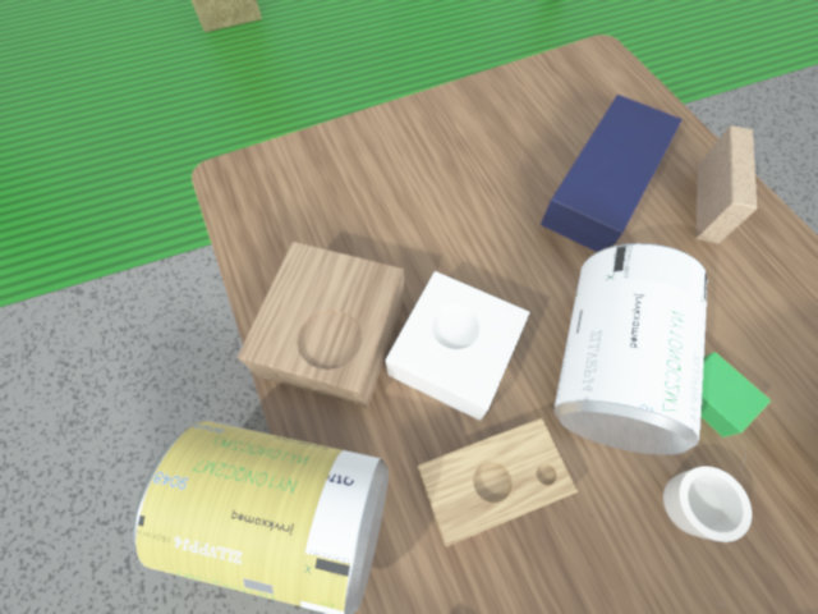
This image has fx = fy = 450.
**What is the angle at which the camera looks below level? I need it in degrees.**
64

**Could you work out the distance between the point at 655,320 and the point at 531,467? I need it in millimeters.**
108

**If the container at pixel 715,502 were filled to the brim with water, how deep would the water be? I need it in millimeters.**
17

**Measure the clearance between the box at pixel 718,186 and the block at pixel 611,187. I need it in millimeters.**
32

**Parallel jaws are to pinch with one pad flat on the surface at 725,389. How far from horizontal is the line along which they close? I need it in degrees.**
90

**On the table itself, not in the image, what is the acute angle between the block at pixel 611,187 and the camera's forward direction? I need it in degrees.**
34

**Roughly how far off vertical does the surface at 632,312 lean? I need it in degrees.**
67

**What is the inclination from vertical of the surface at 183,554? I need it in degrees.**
48

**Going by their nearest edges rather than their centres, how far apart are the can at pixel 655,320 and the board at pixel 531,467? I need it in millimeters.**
8

